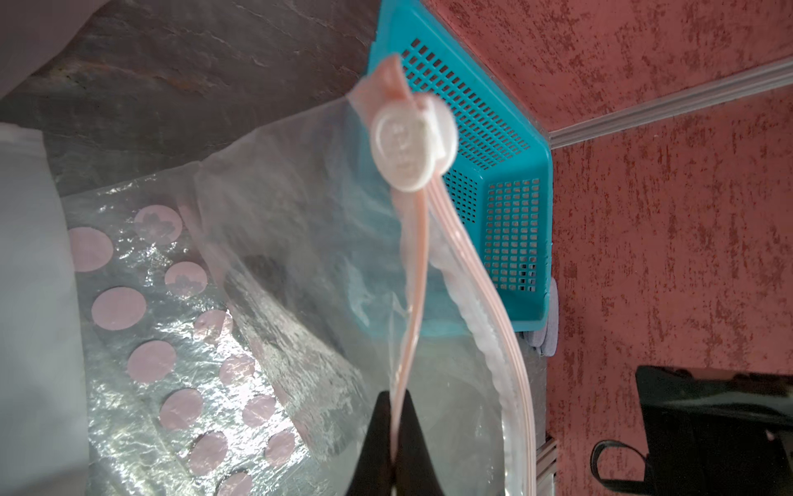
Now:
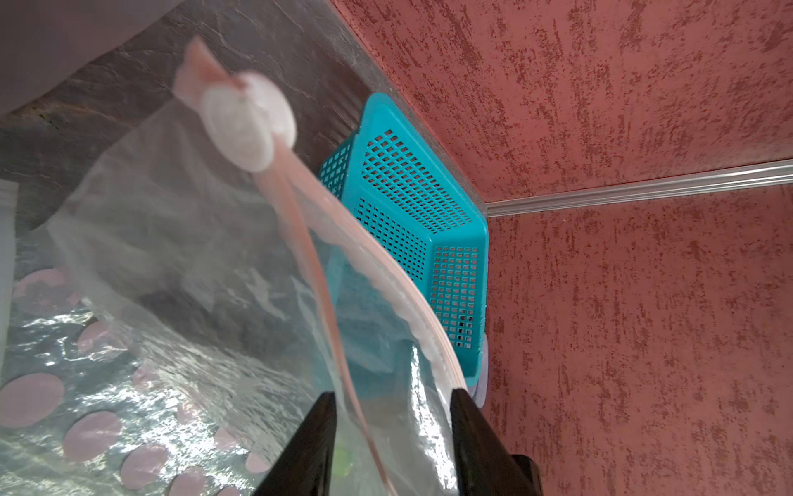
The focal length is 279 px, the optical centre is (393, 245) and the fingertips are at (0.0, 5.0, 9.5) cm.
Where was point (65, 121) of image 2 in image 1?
[90, 80]
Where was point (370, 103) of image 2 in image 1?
[387, 3]
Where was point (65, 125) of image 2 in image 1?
[90, 84]
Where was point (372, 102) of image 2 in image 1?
[389, 2]
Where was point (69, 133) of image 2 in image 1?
[95, 91]
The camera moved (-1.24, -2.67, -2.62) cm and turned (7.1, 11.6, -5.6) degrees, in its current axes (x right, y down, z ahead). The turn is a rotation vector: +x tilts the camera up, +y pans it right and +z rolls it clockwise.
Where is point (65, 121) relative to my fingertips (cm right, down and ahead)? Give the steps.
In image 1: (90, 80)
Lens distortion: small
Corrected for the turn = (90, 80) rotated by (-7.1, -11.6, 5.6) degrees = (-11, 49)
Shift in x = -11 - 65 = -76 px
Pixels from centre = -11 - 393 = -404 px
Depth = (focal length * move right - pixels from centre * move ahead) / shift = (279 * (-1.24) - (-404) * (-2.62)) / (-76) = (-345.96 - 1058.48) / (-76) = -1404.44 / (-76) = 18.5 cm
Right of the camera: about -21.9 cm
Down from the camera: about -7.8 cm
From the fingertips = (right, down, depth) - fingertips = (-21.9, -7.8, 18.5) - (0.0, 5.0, 9.5) = (-21.9, -12.8, 9.0) cm
If I closed now, would that point be between the fingertips? no
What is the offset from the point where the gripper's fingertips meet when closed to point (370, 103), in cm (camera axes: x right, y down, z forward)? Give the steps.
In image 1: (387, 3)
Lens distortion: small
Corrected for the turn = (387, 3) rotated by (-7.1, -11.6, 5.6) degrees = (353, 53)
Shift in y = 53 - 103 = -50 px
Pixels from centre = 53 - 245 = -192 px
Depth = (focal length * move down - pixels from centre * move ahead) / shift = (279 * (-2.67) - (-192) * (-2.62)) / (-50) = (-744.93 - 503.04) / (-50) = -1247.97 / (-50) = 25.0 cm
Right of the camera: about -2.1 cm
Down from the camera: about -12.0 cm
From the fingertips = (right, down, depth) - fingertips = (-2.1, -12.0, 25.0) - (0.0, 5.0, 9.5) = (-2.1, -17.0, 15.5) cm
If I closed now, would that point be between the fingertips? no
